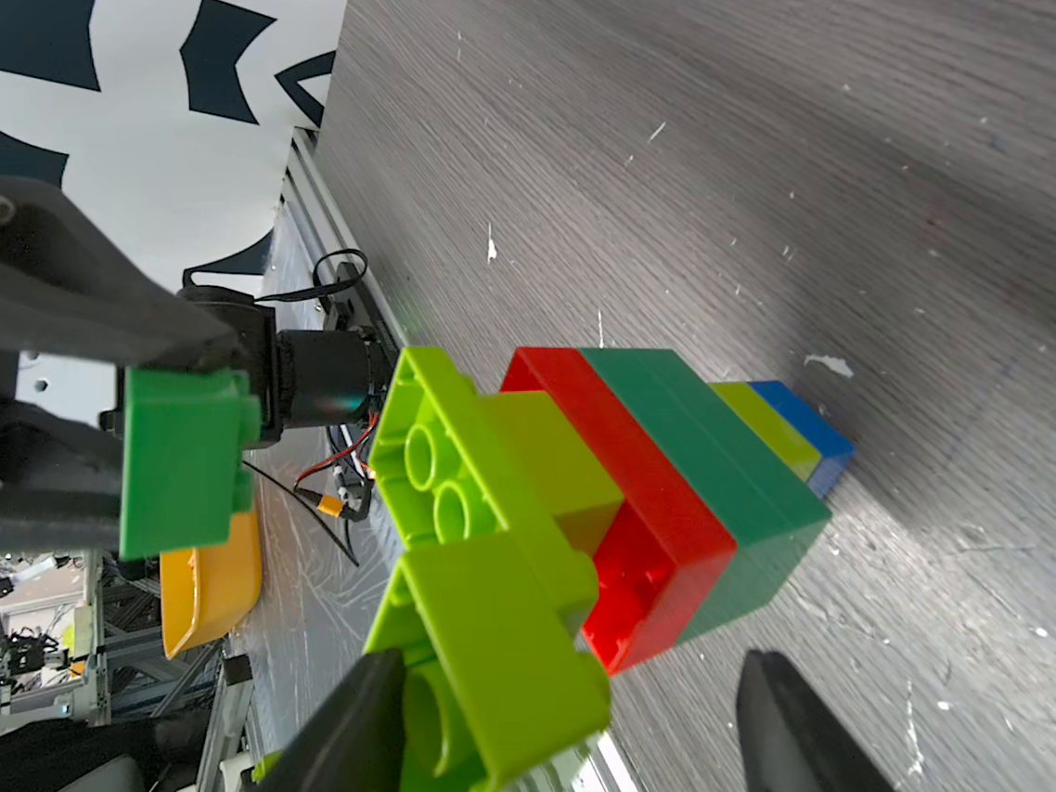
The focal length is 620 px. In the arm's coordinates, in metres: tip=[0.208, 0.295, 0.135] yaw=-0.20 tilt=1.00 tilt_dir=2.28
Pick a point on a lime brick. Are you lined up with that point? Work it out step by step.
Lime brick: pixel (497, 651)
Going straight down, the gripper lands at: (587, 681)
Offset right in the picture ≈ -0.001 m
Offset up in the picture ≈ 0.008 m
Picture right, in the arm's axes = (cos(yaw), sin(yaw)) = (cos(-0.20), sin(-0.20)) = (0.980, -0.199)
Picture up, in the arm's axes = (-sin(yaw), cos(yaw)) = (0.199, 0.980)
Move = offset right × picture right + offset up × picture up = -0.001 × (0.980, -0.199) + 0.008 × (0.199, 0.980) = (0.001, 0.008) m
New position = tip + move = (0.208, 0.295) + (0.001, 0.008) = (0.209, 0.303) m
Length of the move = √(0.001² + 0.008²) = 0.008 m
Lined up (within 0.02 m)? 0.008 < 0.02, so yes
